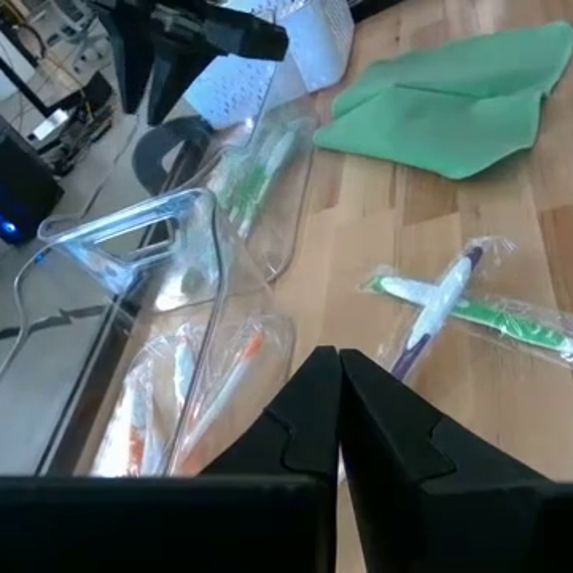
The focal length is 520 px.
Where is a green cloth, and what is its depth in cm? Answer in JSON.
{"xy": [436, 112], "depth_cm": 38.3}
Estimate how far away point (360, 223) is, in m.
0.373
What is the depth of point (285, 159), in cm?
46.7
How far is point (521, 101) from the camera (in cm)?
35.7
